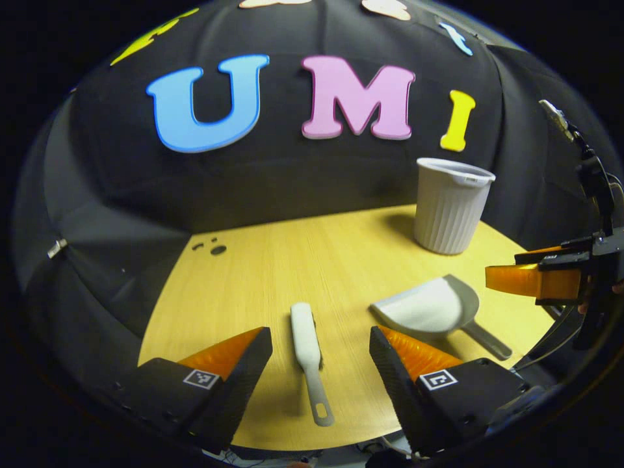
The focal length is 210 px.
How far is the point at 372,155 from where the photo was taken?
1.641ft

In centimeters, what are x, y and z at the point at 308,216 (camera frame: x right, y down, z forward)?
(-1.1, -6.1, 61.8)

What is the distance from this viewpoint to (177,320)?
31.3 centimetres

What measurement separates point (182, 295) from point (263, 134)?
448 mm

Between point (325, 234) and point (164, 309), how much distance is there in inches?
18.09

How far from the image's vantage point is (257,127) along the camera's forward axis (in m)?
0.401

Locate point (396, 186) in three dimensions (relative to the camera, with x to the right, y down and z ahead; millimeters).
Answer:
(257, -164, 582)

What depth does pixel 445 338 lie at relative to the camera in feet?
0.844

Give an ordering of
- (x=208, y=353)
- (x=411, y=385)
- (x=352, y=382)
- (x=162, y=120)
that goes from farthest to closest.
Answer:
(x=162, y=120) → (x=352, y=382) → (x=208, y=353) → (x=411, y=385)

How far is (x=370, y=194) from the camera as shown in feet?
1.938

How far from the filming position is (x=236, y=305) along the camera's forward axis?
0.365 m

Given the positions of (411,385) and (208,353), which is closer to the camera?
(411,385)

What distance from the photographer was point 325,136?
1.453ft

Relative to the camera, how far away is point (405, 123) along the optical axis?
0.433 m

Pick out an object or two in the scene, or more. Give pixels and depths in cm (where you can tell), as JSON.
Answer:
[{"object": "desk", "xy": [266, 260], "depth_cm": 48.8}, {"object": "broom", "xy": [306, 338]}]

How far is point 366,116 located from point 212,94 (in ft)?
1.178

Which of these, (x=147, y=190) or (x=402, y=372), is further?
(x=147, y=190)

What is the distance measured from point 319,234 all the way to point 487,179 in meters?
0.458
